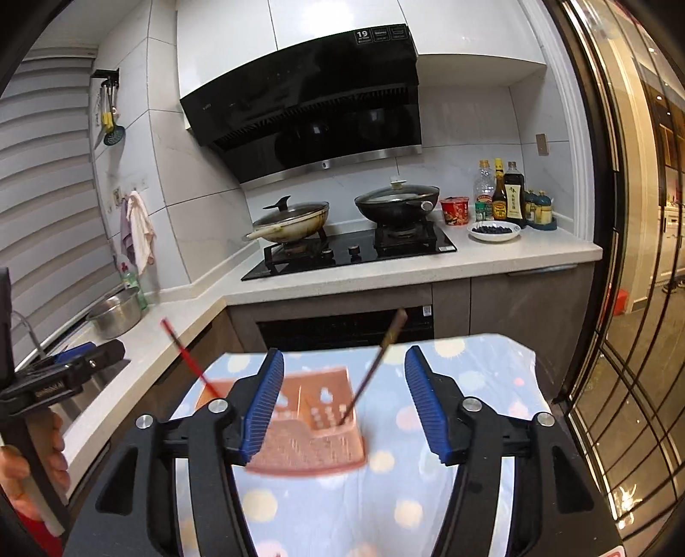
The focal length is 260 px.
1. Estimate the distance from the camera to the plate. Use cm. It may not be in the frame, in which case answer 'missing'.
81.1 cm
